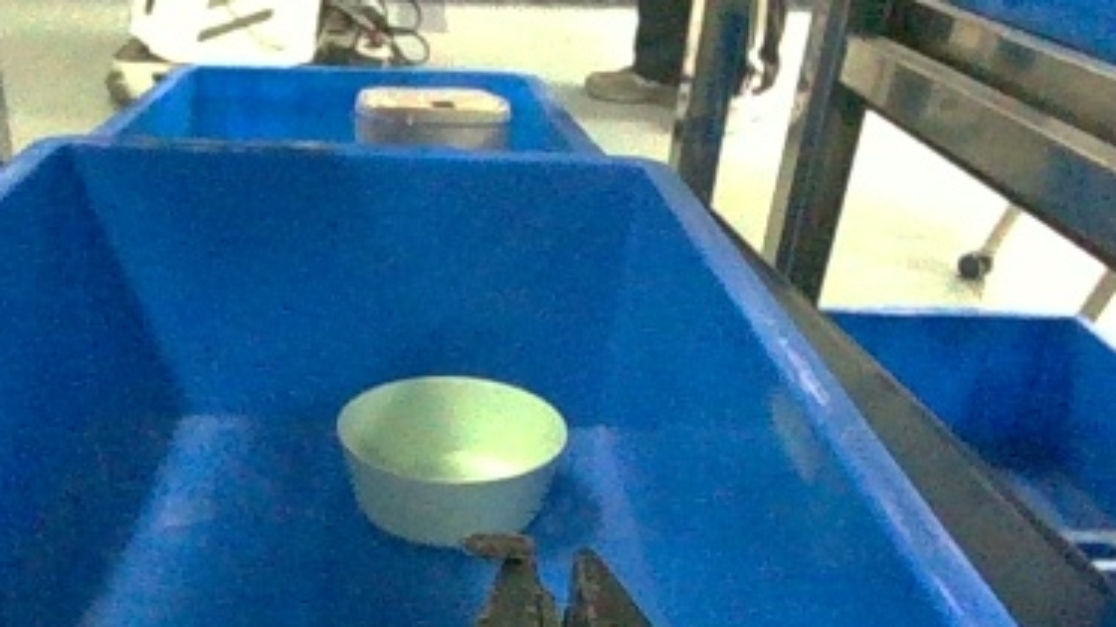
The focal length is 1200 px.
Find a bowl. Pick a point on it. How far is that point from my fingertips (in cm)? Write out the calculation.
Where the fingertips would meet: at (541, 581), depth ≈ 10.1 cm
Bowl: at (452, 452), depth ≈ 66.7 cm
Ahead = object depth − fingertip depth = 66.7 − 10.1 = 56.6 cm
Right of the fingertips ≈ 0.0 cm
Down from the fingertips ≈ 5.6 cm
Straight-line distance = √(ahead² + right² + down²) = √(56.6² + 0.0² + 5.6²) = 56.9 cm
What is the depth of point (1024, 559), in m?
0.564
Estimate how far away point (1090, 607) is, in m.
0.517
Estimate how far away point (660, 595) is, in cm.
56.9
